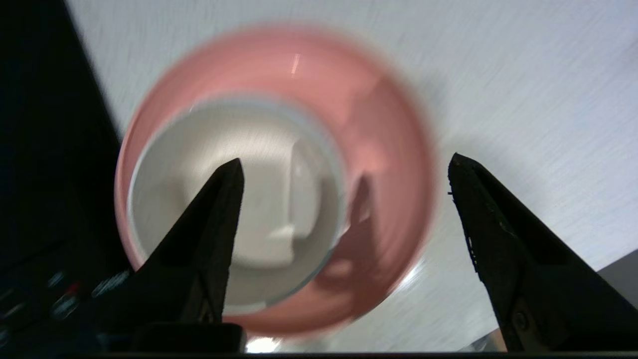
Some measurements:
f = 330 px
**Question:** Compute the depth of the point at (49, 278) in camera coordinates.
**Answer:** 23.1 centimeters

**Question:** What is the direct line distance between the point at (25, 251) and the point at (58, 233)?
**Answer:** 2.8 centimeters

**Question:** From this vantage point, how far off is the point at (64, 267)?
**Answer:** 23.0 centimeters

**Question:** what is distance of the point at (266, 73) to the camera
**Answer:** 24.1 centimeters

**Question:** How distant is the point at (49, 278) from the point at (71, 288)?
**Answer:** 2.1 centimeters

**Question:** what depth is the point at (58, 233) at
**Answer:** 23.7 centimeters

